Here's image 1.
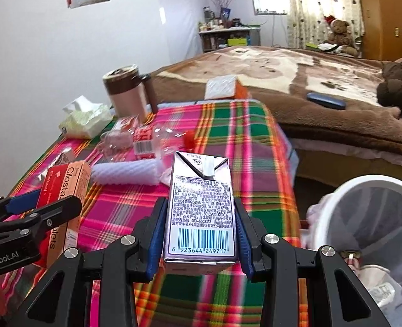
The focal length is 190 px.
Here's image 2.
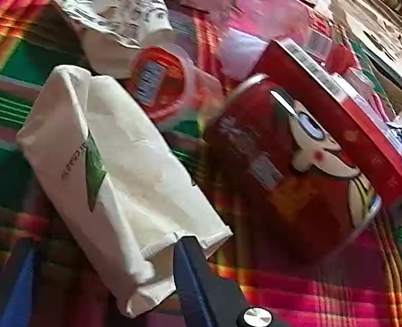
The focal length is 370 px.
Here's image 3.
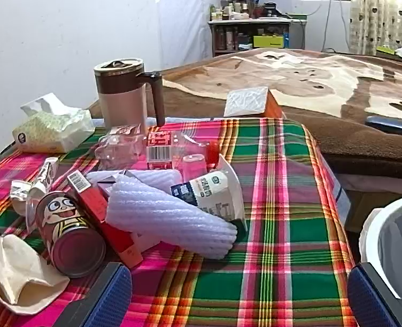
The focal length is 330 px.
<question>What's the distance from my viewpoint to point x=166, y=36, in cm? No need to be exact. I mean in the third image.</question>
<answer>217 centimetres</answer>
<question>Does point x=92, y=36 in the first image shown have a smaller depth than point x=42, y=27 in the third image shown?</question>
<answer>yes</answer>
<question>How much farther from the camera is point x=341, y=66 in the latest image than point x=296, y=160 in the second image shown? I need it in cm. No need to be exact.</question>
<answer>126 centimetres</answer>
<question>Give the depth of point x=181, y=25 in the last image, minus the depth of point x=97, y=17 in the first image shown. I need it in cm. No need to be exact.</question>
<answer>127 centimetres</answer>
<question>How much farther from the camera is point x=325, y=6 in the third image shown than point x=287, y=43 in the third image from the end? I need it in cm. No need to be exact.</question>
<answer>44 centimetres</answer>
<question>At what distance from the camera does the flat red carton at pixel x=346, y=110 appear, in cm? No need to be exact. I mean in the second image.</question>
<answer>18 centimetres</answer>
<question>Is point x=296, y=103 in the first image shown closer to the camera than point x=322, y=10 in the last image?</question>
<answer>yes</answer>
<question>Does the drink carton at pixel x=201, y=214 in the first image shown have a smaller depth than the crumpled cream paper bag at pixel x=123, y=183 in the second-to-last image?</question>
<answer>yes</answer>
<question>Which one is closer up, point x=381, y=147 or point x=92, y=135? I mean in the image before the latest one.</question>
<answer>point x=92, y=135</answer>
